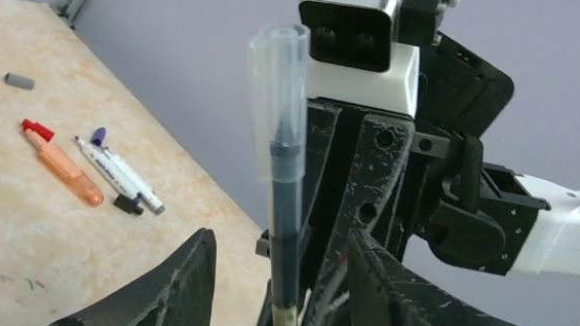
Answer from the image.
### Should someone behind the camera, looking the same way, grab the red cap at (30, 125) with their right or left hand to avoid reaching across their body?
Left

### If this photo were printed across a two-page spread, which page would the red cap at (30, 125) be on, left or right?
Left

